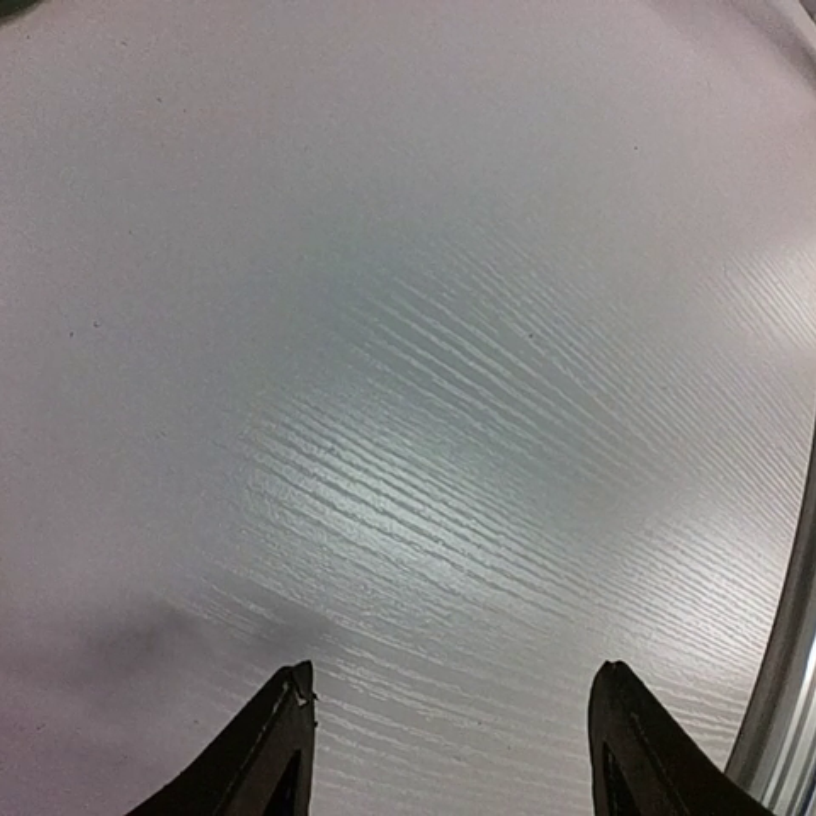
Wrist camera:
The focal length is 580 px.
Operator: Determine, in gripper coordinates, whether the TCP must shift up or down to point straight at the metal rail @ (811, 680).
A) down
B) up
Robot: A)
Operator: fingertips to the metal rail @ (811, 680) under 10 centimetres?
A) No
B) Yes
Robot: A)
